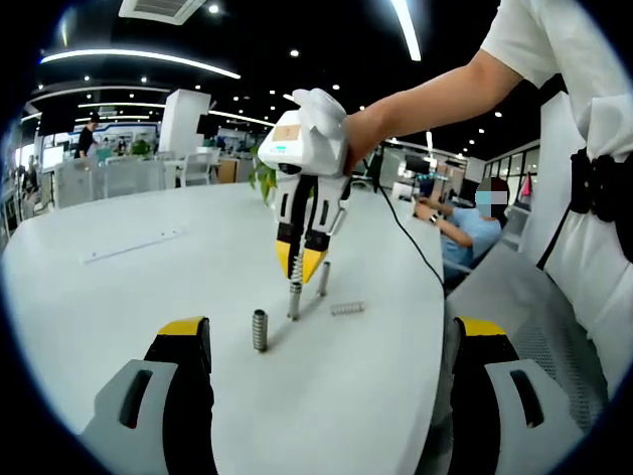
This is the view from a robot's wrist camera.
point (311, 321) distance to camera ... 28 centimeters.
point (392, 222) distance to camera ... 90 centimeters.
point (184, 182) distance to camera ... 248 centimeters.
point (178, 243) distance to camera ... 41 centimeters.
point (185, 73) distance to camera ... 313 centimeters.
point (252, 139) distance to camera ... 595 centimeters.
